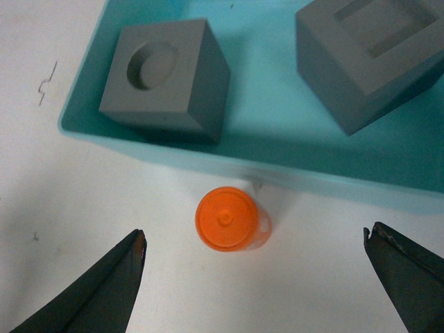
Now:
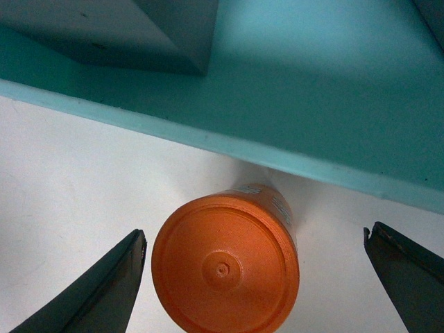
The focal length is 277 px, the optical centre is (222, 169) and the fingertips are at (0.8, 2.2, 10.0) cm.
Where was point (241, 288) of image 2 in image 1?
[233, 224]
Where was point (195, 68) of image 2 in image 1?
[212, 140]
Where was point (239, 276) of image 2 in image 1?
[232, 219]
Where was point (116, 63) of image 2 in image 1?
[168, 138]
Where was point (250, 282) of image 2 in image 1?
[237, 221]
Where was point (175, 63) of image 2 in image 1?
[202, 139]
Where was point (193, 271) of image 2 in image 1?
[212, 219]
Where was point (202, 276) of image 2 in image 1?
[216, 221]
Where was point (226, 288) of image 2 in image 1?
[226, 225]
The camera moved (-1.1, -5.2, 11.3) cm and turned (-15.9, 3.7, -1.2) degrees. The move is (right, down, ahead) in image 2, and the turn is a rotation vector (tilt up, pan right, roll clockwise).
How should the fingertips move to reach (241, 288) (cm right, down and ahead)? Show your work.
In image 1: (233, 224)
Lens distortion: small
With the camera's turn undone = (233, 224) rotated by (15.9, -3.7, 1.2) degrees = (215, 146)
Parallax in y = 146 - 288 = -142 px
Pixels from centre = 146 - 169 = -23 px
Depth = (focal length * move down - pixels from centre * move ahead) / parallax = (277 * (-5.2) - (-23) * 11.3) / (-142) = (-1440.4 - (-259.9)) / (-142) = -1180.5 / (-142) = 8.3 cm
Right of the camera = (x - centre x) * depth / focal length = (241 - 222) * 8.3 / 277 = 0.6 cm
Down from the camera = (y - centre y) * depth / focal length = (288 - 169) * 8.3 / 277 = 3.6 cm
From the fingertips = (right, down, depth) - fingertips = (0.6, 3.6, 8.3) - (0.8, 2.2, 10.0) = (-0.2, 1.4, -1.7) cm
Between the fingers? yes
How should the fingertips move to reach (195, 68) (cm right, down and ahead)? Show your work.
In image 1: (212, 140)
Lens distortion: small
With the camera's turn undone = (212, 140) rotated by (15.9, -3.7, 1.2) degrees = (194, 57)
Parallax in y = 57 - 68 = -11 px
Pixels from centre = 57 - 169 = -112 px
Depth = (focal length * move down - pixels from centre * move ahead) / parallax = (277 * (-5.2) - (-112) * 11.3) / (-11) = (-1440.4 - (-1265.6)) / (-11) = -174.8 / (-11) = 15.9 cm
Right of the camera = (x - centre x) * depth / focal length = (195 - 222) * 15.9 / 277 = -1.5 cm
Down from the camera = (y - centre y) * depth / focal length = (68 - 169) * 15.9 / 277 = -5.8 cm
From the fingertips = (right, down, depth) - fingertips = (-1.5, -5.8, 15.9) - (0.8, 2.2, 10.0) = (-2.3, -8.0, 5.9) cm
Between the fingers? no
